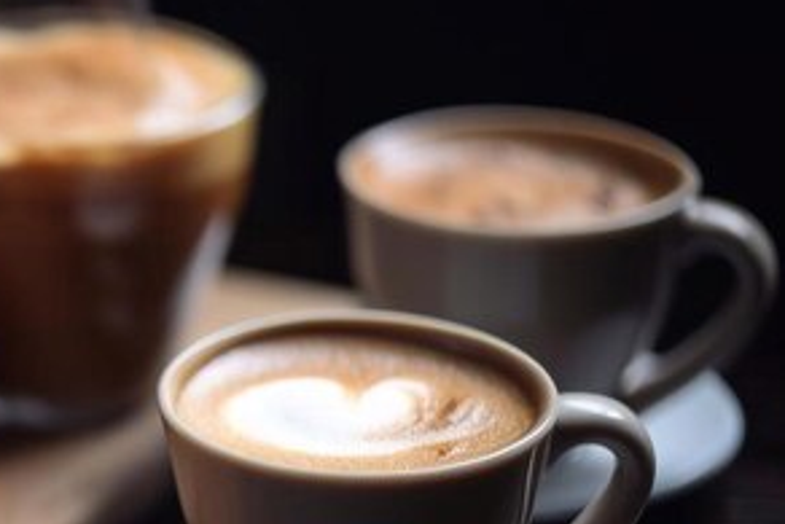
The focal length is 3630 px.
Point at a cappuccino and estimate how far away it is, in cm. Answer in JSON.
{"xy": [60, 197], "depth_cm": 91.6}
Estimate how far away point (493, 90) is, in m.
1.23
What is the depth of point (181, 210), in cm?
93.1
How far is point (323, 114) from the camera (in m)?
1.26
